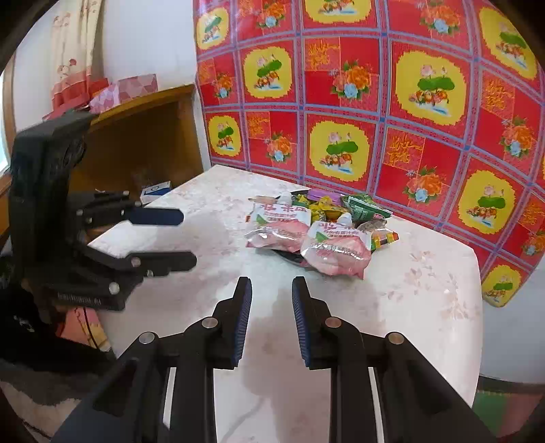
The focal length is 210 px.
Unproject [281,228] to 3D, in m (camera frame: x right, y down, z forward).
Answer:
(0.009, 0.000, 0.223)

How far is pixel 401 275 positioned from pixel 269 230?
6.78 inches

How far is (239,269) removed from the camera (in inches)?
9.74

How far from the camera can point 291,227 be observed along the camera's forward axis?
0.226 meters

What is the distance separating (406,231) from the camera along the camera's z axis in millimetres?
283

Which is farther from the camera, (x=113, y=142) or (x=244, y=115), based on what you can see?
(x=113, y=142)

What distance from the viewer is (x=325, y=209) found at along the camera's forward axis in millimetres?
259

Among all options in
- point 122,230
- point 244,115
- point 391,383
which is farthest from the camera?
point 244,115

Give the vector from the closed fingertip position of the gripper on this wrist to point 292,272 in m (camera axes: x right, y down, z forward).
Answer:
(0.022, 0.015, 0.113)

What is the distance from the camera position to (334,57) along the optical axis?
0.781ft

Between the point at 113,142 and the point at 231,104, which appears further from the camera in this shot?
the point at 113,142

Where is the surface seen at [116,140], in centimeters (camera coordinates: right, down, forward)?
(-60.7, -34.0, 59.2)

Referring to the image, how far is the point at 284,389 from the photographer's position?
139 millimetres

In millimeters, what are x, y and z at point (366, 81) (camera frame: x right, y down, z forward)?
(142, -225, 239)

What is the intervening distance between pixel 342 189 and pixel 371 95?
0.186m

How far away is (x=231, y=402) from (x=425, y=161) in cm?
39.3

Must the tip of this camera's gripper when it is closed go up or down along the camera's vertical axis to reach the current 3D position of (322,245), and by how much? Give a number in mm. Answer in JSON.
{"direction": "up", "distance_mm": 20}

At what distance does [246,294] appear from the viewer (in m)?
0.104

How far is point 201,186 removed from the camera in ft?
1.408

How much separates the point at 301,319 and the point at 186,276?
0.196 metres

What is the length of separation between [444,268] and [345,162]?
0.242 meters

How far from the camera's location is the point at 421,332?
15.7 centimetres

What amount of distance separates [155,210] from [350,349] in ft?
0.616

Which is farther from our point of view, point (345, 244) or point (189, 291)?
point (189, 291)

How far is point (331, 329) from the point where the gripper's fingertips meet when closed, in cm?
6.0

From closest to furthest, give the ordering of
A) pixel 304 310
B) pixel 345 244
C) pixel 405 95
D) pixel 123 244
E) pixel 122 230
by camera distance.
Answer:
pixel 304 310 < pixel 345 244 < pixel 405 95 < pixel 123 244 < pixel 122 230

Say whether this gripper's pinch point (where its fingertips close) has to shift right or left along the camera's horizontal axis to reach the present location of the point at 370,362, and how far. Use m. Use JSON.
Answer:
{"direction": "right", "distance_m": 0.036}
